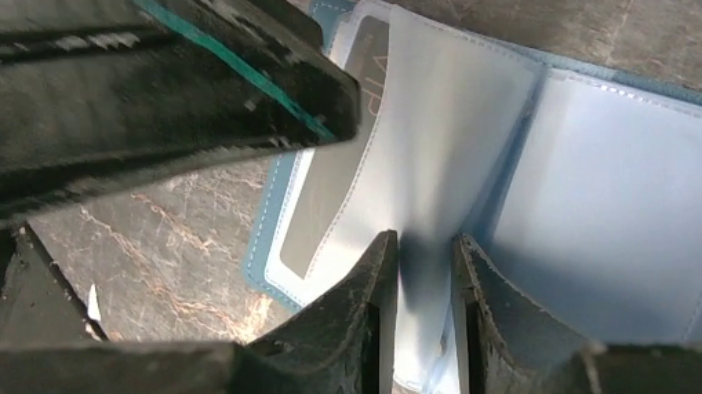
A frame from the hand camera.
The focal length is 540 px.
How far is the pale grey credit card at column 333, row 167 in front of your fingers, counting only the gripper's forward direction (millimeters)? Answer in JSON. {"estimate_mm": 32}
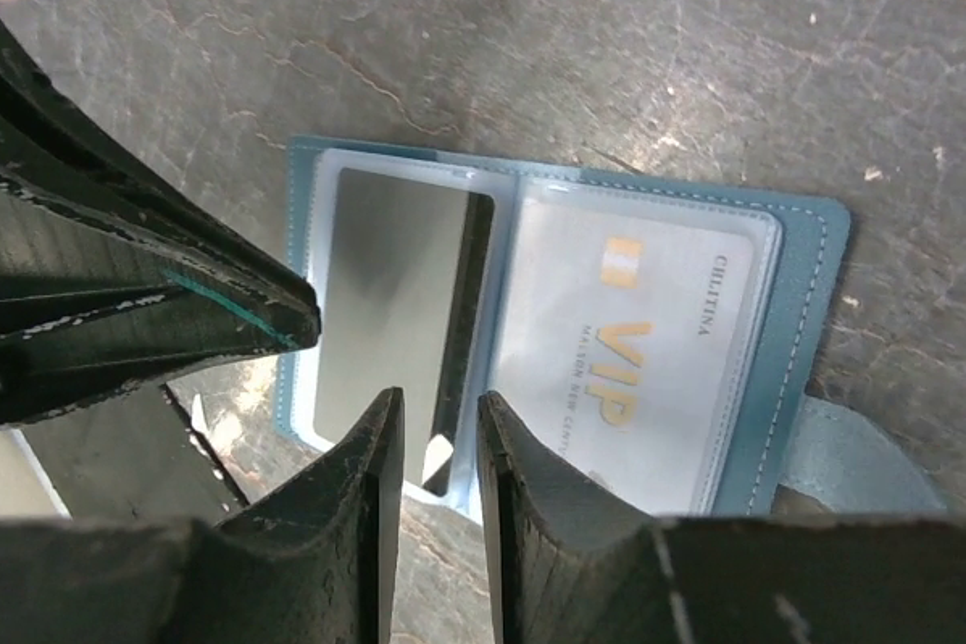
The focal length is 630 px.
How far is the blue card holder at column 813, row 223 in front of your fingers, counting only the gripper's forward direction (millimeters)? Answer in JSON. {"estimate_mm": 19}
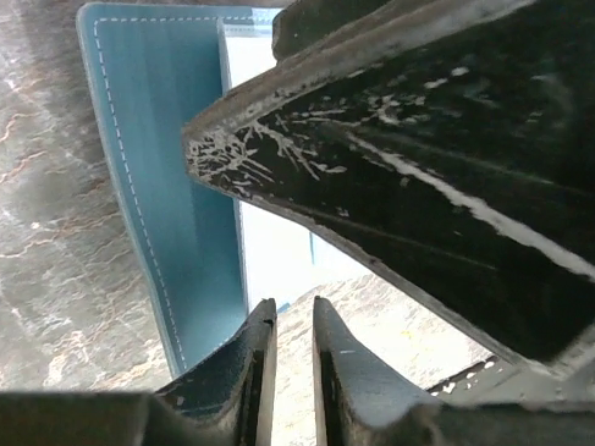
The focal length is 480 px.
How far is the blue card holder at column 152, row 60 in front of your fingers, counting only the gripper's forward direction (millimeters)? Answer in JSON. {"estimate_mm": 48}
